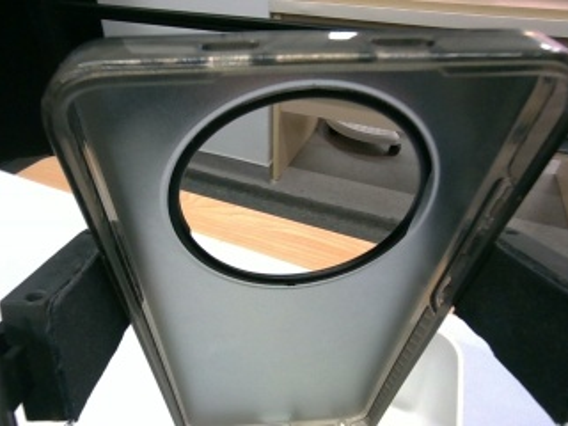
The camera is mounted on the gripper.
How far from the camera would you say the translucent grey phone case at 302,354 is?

Its depth is about 0.101 meters.

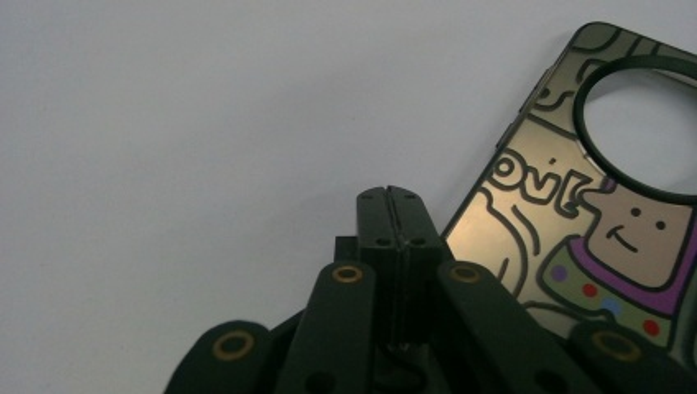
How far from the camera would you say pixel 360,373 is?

Its depth is about 0.044 meters.

